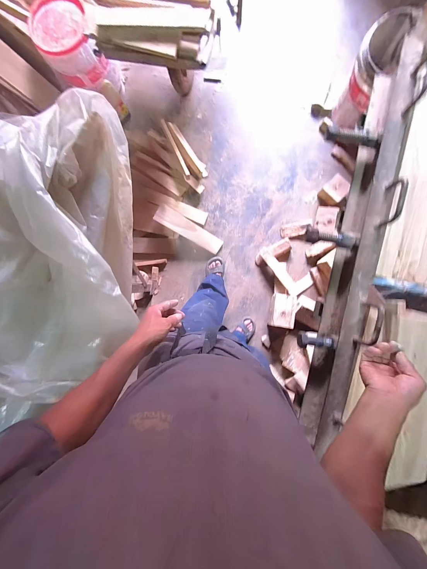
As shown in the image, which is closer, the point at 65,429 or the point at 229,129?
the point at 65,429

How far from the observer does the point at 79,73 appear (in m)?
1.185

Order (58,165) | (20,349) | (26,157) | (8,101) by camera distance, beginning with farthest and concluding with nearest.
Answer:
1. (8,101)
2. (20,349)
3. (58,165)
4. (26,157)

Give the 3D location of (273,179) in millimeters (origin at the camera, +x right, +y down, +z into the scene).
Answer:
(370, -645, 1359)

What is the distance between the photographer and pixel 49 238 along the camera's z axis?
18.74 inches

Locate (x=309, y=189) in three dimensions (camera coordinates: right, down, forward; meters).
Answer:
(0.591, -0.588, 1.365)

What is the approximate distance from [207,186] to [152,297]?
0.787 meters

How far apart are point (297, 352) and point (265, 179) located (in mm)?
1064

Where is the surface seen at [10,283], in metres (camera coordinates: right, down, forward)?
(-0.493, -0.003, 0.537)

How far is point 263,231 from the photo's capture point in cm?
138.6

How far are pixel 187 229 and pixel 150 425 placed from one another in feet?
3.917

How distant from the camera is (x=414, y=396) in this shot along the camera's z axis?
15.08 inches

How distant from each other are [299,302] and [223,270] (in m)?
0.484

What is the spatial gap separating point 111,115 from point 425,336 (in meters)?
1.026

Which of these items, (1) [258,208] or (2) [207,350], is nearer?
(2) [207,350]

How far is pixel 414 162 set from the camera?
0.644 m

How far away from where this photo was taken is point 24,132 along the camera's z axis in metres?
0.455

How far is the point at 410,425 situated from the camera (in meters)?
0.596

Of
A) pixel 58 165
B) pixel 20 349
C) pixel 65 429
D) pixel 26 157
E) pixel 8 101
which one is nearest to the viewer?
pixel 65 429

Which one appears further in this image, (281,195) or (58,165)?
(281,195)

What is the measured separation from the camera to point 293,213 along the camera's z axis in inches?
53.33

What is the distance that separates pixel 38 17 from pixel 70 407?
174.9 centimetres

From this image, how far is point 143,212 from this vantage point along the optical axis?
52.89 inches
